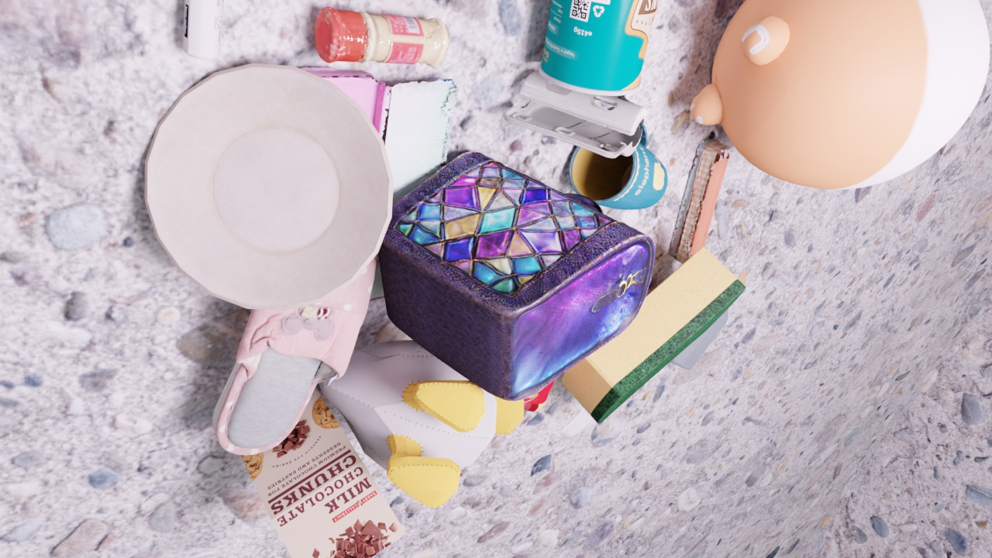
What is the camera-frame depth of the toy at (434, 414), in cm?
75.8
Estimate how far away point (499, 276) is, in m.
0.61
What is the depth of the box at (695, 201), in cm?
97.4
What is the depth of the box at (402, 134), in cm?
65.9
